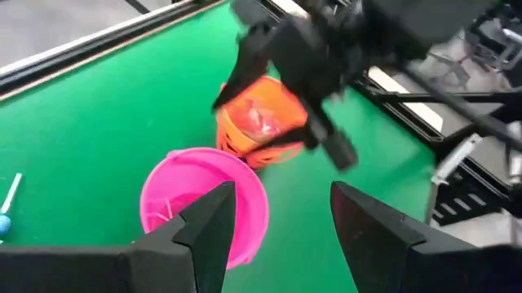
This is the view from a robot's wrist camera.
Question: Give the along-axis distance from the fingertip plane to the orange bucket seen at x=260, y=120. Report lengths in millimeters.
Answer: approx. 340 mm

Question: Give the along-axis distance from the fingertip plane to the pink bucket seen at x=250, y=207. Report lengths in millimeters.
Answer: approx. 213 mm

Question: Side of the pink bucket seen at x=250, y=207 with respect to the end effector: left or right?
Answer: left

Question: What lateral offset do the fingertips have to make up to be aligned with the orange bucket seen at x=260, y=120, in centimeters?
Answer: left 1.5 cm

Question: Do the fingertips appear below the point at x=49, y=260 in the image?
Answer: no

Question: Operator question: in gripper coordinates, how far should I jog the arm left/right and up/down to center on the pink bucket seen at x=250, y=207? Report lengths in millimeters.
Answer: left 27 mm / down 141 mm

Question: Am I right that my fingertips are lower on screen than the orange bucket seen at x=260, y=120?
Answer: yes

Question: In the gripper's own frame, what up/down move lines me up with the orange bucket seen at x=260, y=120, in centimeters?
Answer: down 5.1 cm

